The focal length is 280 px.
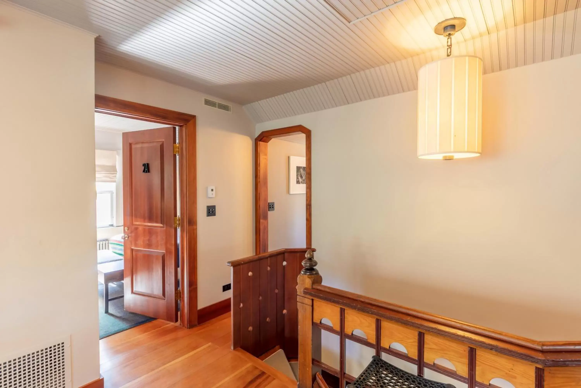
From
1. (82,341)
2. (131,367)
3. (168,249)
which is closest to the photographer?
(82,341)

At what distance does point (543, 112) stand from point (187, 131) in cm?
288

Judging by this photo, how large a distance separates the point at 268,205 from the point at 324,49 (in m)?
2.51

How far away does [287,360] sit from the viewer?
2.74 metres

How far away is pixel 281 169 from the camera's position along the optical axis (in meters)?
4.54

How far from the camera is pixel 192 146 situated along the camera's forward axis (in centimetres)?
288

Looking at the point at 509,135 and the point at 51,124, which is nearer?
the point at 51,124

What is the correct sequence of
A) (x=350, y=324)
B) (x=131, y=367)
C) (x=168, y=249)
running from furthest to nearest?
(x=168, y=249) → (x=131, y=367) → (x=350, y=324)

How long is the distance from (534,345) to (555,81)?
1.74 m

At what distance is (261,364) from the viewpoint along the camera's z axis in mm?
2248

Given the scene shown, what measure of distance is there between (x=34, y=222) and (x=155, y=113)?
4.46 ft

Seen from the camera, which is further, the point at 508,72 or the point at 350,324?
the point at 508,72

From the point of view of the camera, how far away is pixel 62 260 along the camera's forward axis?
1.73 metres

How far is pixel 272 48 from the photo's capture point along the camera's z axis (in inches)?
79.7

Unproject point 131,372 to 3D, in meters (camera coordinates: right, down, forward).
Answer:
(-1.19, 1.34, 2.12)

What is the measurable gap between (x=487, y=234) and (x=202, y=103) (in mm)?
2858

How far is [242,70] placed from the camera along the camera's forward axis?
2393 mm

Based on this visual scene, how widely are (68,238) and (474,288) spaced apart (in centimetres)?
284

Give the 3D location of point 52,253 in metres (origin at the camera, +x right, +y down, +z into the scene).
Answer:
(-1.43, 0.35, 1.70)

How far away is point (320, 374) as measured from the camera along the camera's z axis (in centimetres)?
162

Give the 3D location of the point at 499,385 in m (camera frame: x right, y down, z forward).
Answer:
(1.52, 1.39, 2.05)

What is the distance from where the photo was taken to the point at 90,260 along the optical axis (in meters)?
1.85
